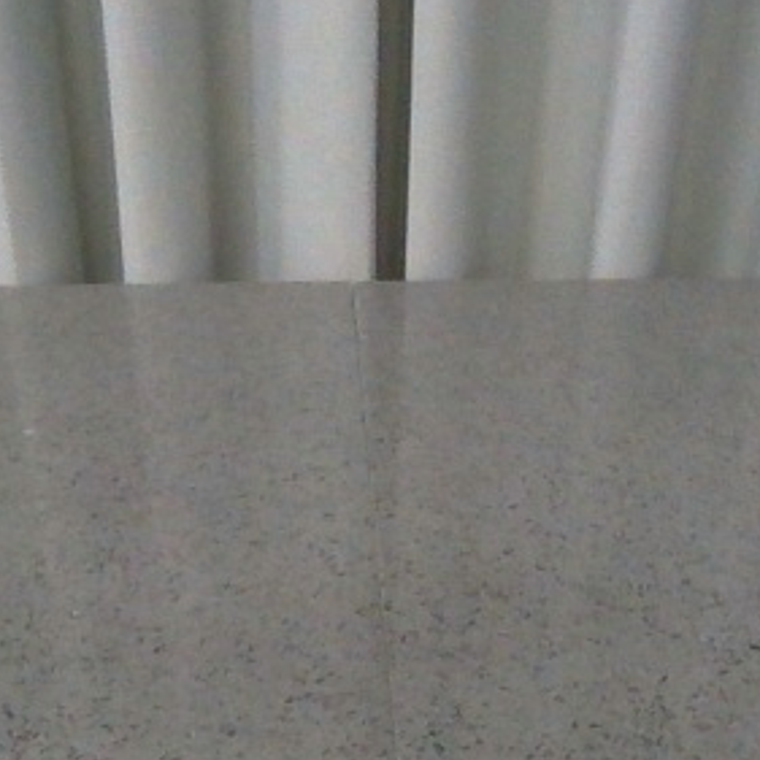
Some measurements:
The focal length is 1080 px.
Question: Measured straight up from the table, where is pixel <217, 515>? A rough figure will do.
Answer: ~0 inches

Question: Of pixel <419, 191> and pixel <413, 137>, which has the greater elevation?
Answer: pixel <413, 137>

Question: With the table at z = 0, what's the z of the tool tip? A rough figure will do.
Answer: ~6 inches

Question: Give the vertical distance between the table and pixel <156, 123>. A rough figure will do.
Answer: ~4 inches

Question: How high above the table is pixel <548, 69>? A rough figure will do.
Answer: ~5 inches

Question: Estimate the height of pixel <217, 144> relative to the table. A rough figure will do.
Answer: ~3 inches

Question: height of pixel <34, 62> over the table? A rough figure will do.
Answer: ~5 inches

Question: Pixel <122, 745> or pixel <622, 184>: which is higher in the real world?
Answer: pixel <622, 184>

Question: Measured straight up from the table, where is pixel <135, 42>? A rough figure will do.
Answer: ~5 inches

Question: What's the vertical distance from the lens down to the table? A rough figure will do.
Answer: ~9 inches

